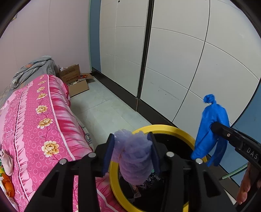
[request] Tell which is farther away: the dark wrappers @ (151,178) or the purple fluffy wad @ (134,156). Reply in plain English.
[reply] Depth comparison of the dark wrappers @ (151,178) and the purple fluffy wad @ (134,156): the farther is the dark wrappers.
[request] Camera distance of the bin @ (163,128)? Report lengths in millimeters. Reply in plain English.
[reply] From the viewpoint of this photo, the bin @ (163,128) is 289mm away.
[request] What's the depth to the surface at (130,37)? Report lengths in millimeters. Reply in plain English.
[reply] The camera sees the surface at (130,37) at a depth of 655mm.
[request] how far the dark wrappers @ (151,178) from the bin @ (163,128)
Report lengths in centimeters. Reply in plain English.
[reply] The distance separating the dark wrappers @ (151,178) and the bin @ (163,128) is roughly 23.3cm.
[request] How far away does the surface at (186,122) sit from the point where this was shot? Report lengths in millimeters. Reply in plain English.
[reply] The estimated depth of the surface at (186,122) from the camera is 638mm.
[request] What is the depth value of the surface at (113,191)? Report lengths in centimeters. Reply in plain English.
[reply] From the viewpoint of this photo, the surface at (113,191) is 15.3cm away.
